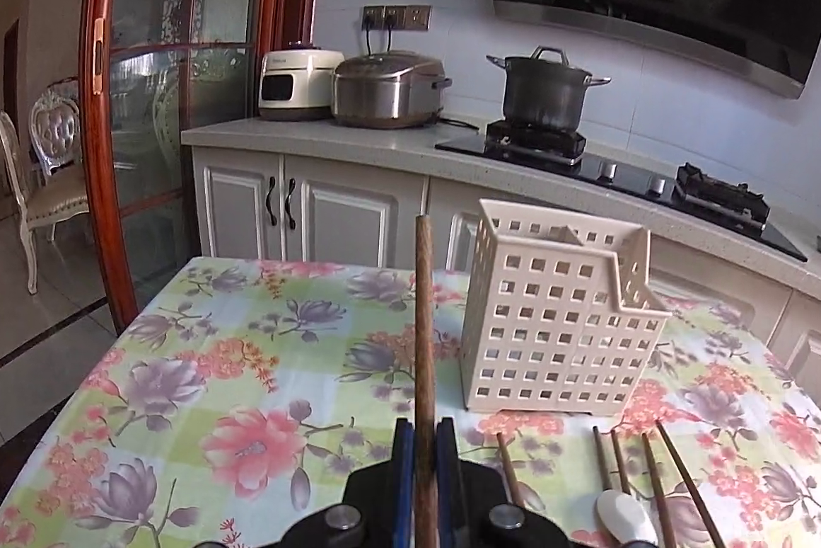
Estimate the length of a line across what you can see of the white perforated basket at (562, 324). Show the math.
Real size: about 16.1 cm
Edges: (554, 410), (580, 214)
Size in pixels = sqrt((580 - 554)^2 + (410 - 214)^2) = 198 px
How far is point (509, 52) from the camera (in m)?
1.123
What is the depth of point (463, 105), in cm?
126.6
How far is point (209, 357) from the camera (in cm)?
36.5
